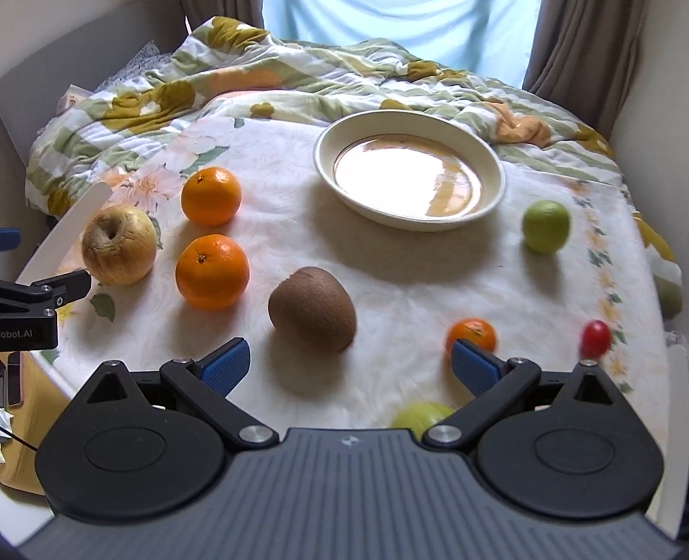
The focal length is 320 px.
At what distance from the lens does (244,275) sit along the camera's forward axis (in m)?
0.218

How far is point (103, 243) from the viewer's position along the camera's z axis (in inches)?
7.76

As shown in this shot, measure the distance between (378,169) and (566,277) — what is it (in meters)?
0.218

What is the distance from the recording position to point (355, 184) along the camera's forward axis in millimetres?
304

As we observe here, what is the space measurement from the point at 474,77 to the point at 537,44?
0.406 metres

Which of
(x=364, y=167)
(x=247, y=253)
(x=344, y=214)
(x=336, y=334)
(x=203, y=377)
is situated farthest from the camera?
(x=364, y=167)

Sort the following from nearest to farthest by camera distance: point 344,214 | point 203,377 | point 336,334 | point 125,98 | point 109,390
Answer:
point 109,390 → point 203,377 → point 336,334 → point 344,214 → point 125,98

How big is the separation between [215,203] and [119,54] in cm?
131.1

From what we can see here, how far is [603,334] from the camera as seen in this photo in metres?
0.192

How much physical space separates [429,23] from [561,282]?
4.541 ft

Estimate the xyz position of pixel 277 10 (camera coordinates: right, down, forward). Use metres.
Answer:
(-0.348, -1.247, 1.182)

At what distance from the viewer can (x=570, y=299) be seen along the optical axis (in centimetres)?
23.8

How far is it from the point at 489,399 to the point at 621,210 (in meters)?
0.418

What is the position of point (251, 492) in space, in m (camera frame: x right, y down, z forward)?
(-0.016, 0.037, 0.040)

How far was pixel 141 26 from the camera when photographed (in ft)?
2.914

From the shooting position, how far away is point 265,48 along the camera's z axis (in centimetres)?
80.1

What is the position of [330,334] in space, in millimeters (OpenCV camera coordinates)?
(-11, 42, 191)

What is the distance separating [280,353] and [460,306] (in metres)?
0.137

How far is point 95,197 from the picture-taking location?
27.0 cm

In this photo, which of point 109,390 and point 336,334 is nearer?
point 109,390

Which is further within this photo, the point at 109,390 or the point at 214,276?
the point at 214,276

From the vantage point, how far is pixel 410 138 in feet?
1.182

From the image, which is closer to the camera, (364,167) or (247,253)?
(247,253)
